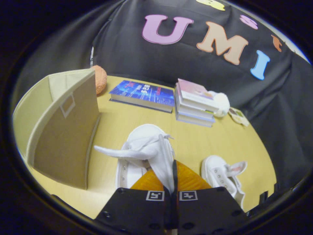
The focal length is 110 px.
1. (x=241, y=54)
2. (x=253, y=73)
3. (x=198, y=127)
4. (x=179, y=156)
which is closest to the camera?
(x=179, y=156)

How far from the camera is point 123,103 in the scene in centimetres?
41.0

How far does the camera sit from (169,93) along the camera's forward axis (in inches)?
18.60

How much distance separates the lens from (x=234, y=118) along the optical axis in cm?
48.2

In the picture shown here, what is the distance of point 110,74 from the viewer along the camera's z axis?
698mm

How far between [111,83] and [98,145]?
0.44m

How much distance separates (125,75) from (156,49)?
0.30 metres

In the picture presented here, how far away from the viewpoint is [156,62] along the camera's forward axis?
2.045 feet

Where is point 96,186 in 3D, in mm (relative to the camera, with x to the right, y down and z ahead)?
(-141, 168, 158)

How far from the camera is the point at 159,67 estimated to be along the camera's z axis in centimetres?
64.3

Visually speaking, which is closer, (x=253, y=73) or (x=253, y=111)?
(x=253, y=73)

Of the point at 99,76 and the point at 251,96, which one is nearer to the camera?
the point at 99,76

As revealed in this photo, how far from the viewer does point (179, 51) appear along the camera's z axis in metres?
0.55

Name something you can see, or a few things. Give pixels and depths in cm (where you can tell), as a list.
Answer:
- bench (189, 140): 32.0 cm
- shoe (148, 148)
- box (58, 130)

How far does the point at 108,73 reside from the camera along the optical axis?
0.69 m

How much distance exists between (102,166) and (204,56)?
797 mm

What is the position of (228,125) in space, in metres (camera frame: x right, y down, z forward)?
(0.344, 0.040, 0.431)

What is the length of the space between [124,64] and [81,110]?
2.038ft
